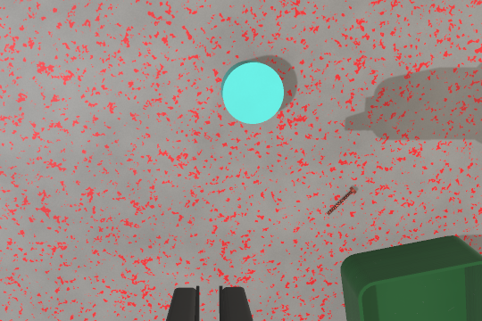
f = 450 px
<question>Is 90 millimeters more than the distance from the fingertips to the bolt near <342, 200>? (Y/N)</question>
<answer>N.</answer>
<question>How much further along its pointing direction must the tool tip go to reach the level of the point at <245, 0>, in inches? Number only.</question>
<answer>7.4</answer>
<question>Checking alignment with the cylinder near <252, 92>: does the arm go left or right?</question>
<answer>right</answer>
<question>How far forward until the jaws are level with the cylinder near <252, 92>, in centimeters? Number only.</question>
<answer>16.2</answer>
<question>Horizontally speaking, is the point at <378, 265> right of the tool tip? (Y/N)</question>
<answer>Y.</answer>
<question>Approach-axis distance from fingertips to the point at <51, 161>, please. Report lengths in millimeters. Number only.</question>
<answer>185</answer>
